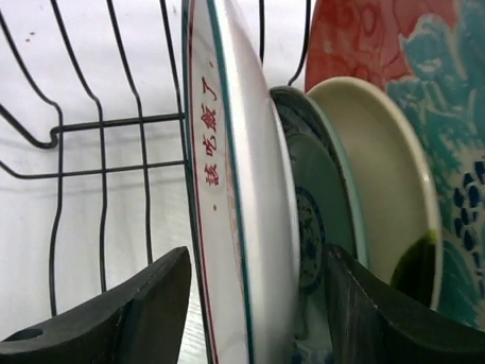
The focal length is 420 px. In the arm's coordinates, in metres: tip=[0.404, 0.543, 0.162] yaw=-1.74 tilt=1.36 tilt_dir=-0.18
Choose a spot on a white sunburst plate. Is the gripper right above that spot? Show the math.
White sunburst plate: at (243, 189)
Spot straight below the gripper: (256, 256)
Error right in the picture ≈ -0.005 m
Error up in the picture ≈ -0.008 m (measured parallel to the ground, though from here the point appears above the landing spot)
Picture right, in the arm's axes = (cos(yaw), sin(yaw)) = (cos(-1.74), sin(-1.74)) = (-0.168, -0.986)
Picture up, in the arm's axes = (-sin(yaw), cos(yaw)) = (0.986, -0.168)
Move = error right * picture right + error up * picture up = -0.005 * (-0.168, -0.986) + (-0.008) * (0.986, -0.168) = (-0.007, 0.006) m
New position = tip + move = (0.404, 0.543) + (-0.007, 0.006) = (0.397, 0.549) m
Distance to move = sqrt((-0.007)^2 + 0.006^2) = 0.009 m
Lined up (within 0.02 m)? 0.009 < 0.02, so yes
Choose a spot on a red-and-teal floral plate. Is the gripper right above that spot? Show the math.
Red-and-teal floral plate: at (482, 103)
Spot straight below the gripper: (256, 256)
Error right in the picture ≈ 0.064 m
Error up in the picture ≈ 0.030 m
Picture right, in the arm's axes = (cos(yaw), sin(yaw)) = (cos(-1.74), sin(-1.74)) = (-0.168, -0.986)
Picture up, in the arm's axes = (-sin(yaw), cos(yaw)) = (0.986, -0.168)
Move = error right * picture right + error up * picture up = 0.064 * (-0.168, -0.986) + 0.030 * (0.986, -0.168) = (0.019, -0.068) m
New position = tip + move = (0.404, 0.543) + (0.019, -0.068) = (0.423, 0.475) m
Distance to move = sqrt(0.019^2 + (-0.068)^2) = 0.071 m
Lined up (within 0.02 m)? 0.071 >= 0.02, so no
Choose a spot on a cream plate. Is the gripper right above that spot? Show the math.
Cream plate: at (381, 184)
Spot straight below the gripper: (256, 256)
Error right in the picture ≈ 0.048 m
Error up in the picture ≈ 0.030 m
Picture right, in the arm's axes = (cos(yaw), sin(yaw)) = (cos(-1.74), sin(-1.74)) = (-0.168, -0.986)
Picture up, in the arm's axes = (-sin(yaw), cos(yaw)) = (0.986, -0.168)
Move = error right * picture right + error up * picture up = 0.048 * (-0.168, -0.986) + 0.030 * (0.986, -0.168) = (0.022, -0.052) m
New position = tip + move = (0.404, 0.543) + (0.022, -0.052) = (0.426, 0.491) m
Distance to move = sqrt(0.022^2 + (-0.052)^2) = 0.056 m
Lined up (within 0.02 m)? 0.056 >= 0.02, so no
